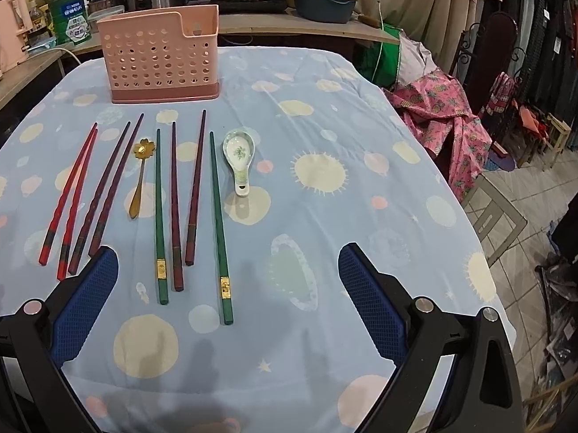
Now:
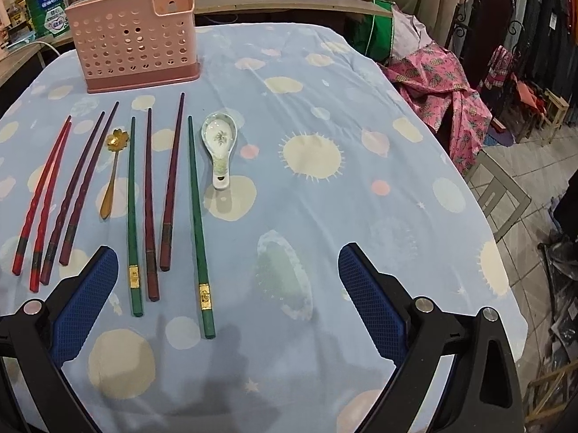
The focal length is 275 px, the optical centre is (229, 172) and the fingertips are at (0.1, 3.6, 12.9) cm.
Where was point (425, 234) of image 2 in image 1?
[417, 244]
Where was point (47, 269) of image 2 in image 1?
[75, 261]
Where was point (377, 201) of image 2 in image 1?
[375, 214]
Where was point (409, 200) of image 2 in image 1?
[404, 214]
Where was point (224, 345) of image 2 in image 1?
[241, 330]
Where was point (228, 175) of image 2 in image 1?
[248, 185]
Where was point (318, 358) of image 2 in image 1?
[322, 344]
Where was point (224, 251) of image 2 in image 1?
[242, 250]
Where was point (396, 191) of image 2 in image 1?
[393, 206]
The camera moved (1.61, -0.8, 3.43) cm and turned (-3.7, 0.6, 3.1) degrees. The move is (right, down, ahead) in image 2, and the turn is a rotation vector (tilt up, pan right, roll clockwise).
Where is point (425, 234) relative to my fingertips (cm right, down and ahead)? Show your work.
Same point in image 1: (417, 244)
Lens distortion: noticeable, but triangulation still works here
With the camera's turn undone = (417, 244) rotated by (3.7, -0.6, -3.1) degrees = (413, 215)
Disparity in y = 215 - 234 = -19 px
Pixels from centre = 215 - 172 = 43 px
Depth = (focal length * move down - pixels from centre * move ahead) / disparity = (275 * (-0.8) - 43 * 3.43) / (-19) = (-220 - 147.49) / (-19) = -367.49 / (-19) = 19.3 cm
Right of the camera ~ 17.3 cm
Down from the camera ~ 5.5 cm
Offset = (right, down, depth) - fingertips = (17.3, 5.5, 19.3) - (0.1, 3.6, 12.9) = (17.2, 1.9, 6.4) cm
Between the fingers? no
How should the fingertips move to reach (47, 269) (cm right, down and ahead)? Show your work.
Same point in image 1: (75, 261)
Lens distortion: too large to triangulate
Depth ~ 19.1 cm
Right of the camera ~ -15.9 cm
Down from the camera ~ 8.5 cm
Offset = (right, down, depth) - fingertips = (-15.9, 8.5, 19.1) - (0.1, 3.6, 12.9) = (-16.0, 4.9, 6.2) cm
Between the fingers? no
